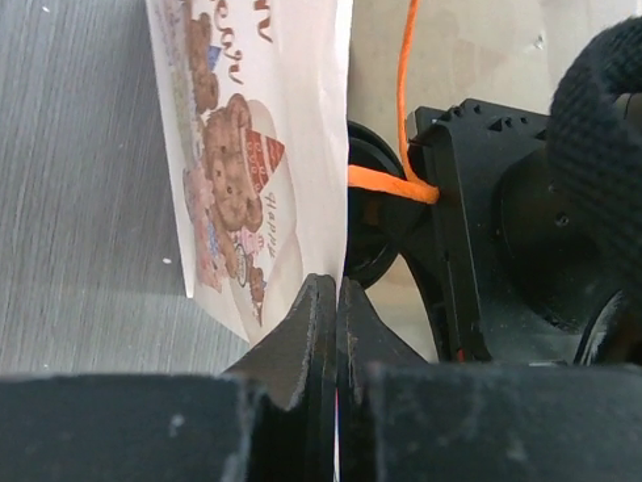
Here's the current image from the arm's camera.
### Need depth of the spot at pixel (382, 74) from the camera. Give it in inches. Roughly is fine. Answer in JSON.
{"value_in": 16}

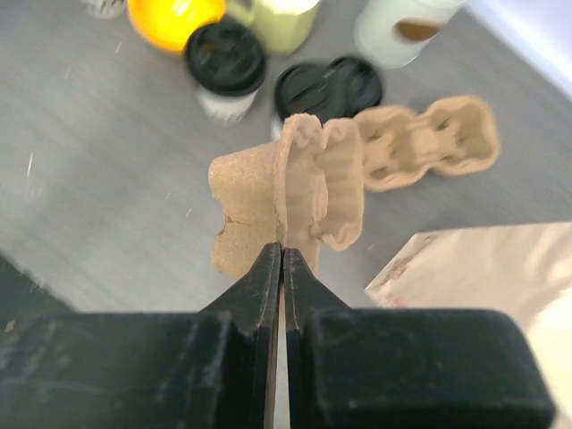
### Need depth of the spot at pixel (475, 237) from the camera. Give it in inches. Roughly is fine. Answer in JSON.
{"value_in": 14}

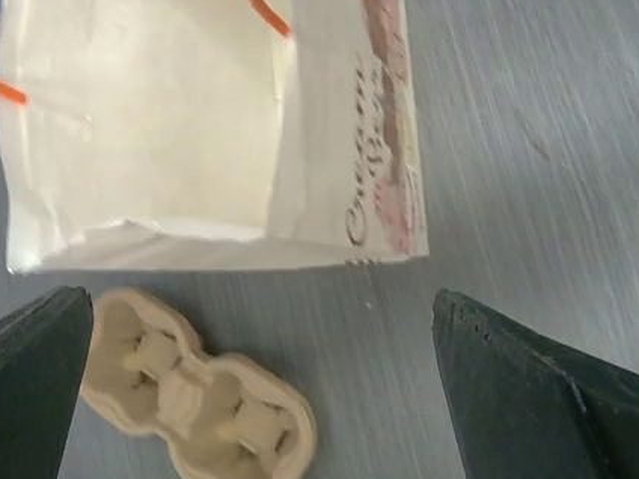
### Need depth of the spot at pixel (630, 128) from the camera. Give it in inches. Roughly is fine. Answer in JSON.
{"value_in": 15}

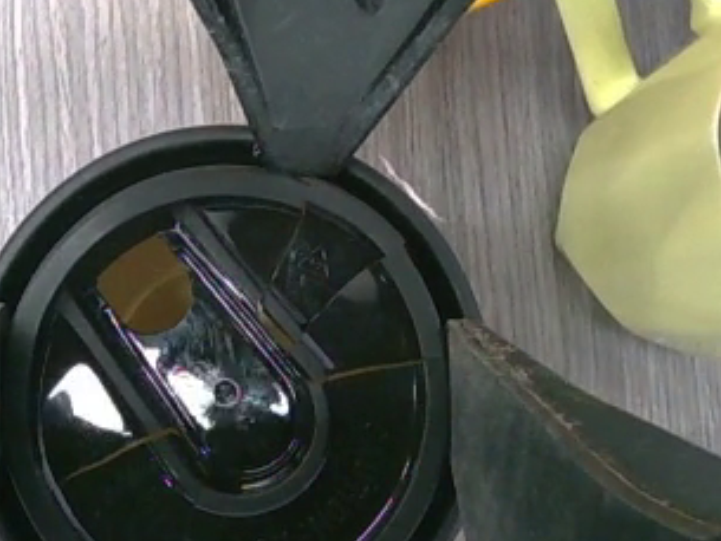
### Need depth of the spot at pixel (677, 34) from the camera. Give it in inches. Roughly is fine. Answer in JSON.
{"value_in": 11}

